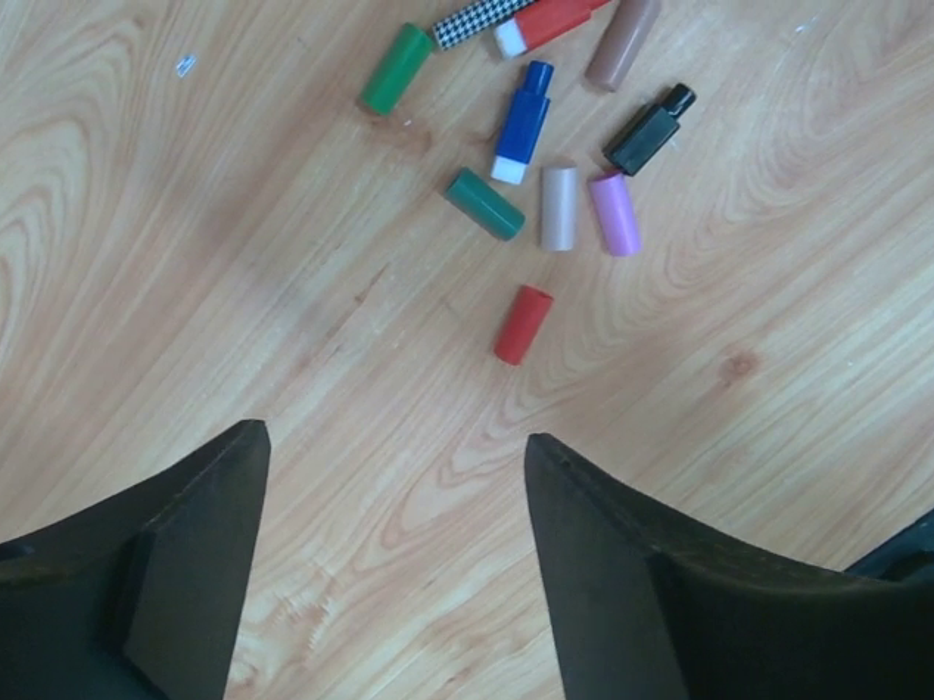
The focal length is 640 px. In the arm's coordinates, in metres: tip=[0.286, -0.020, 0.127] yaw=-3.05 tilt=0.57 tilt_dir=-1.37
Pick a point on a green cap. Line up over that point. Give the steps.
Green cap: pixel (469, 192)
Where the gripper would land: (417, 317)
Error right in the picture: about 0.019 m
Error up in the picture: about 0.051 m
Picture right, in the arm's axes = (cos(yaw), sin(yaw)) = (cos(-3.05), sin(-3.05)) = (-0.996, -0.091)
Picture up, in the arm's axes = (-sin(yaw), cos(yaw)) = (0.091, -0.996)
Move = error right * picture right + error up * picture up = 0.019 * (-0.996, -0.091) + 0.051 * (0.091, -0.996) = (-0.014, -0.053) m
Target = tip + move = (0.286, -0.020) + (-0.014, -0.053) = (0.272, -0.073) m
Length of the move = sqrt((-0.014)^2 + (-0.053)^2) = 0.055 m
Lined up to begin with (within 0.02 m)? 0.055 >= 0.02, so no
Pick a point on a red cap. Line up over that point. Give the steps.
Red cap: pixel (534, 302)
Where the gripper would land: (417, 317)
Error right in the picture: about 0.045 m
Error up in the picture: about 0.010 m
Picture right, in the arm's axes = (cos(yaw), sin(yaw)) = (cos(-3.05), sin(-3.05)) = (-0.996, -0.091)
Picture up, in the arm's axes = (-sin(yaw), cos(yaw)) = (0.091, -0.996)
Move = error right * picture right + error up * picture up = 0.045 * (-0.996, -0.091) + 0.010 * (0.091, -0.996) = (-0.044, -0.014) m
Target = tip + move = (0.286, -0.020) + (-0.044, -0.014) = (0.242, -0.034) m
Length of the move = sqrt((-0.044)^2 + (-0.014)^2) = 0.046 m
Lined up to begin with (within 0.02 m)? 0.046 >= 0.02, so no
